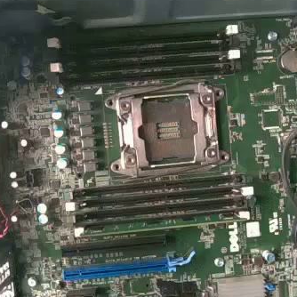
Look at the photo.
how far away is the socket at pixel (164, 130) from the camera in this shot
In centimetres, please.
Approximately 30.5 centimetres
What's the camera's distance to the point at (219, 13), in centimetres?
Approximately 29.1 centimetres
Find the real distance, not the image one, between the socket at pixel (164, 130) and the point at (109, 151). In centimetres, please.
Approximately 5.1 centimetres
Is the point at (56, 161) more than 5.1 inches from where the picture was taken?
Yes
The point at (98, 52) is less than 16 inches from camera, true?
Yes
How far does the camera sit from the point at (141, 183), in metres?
Approximately 0.308 metres
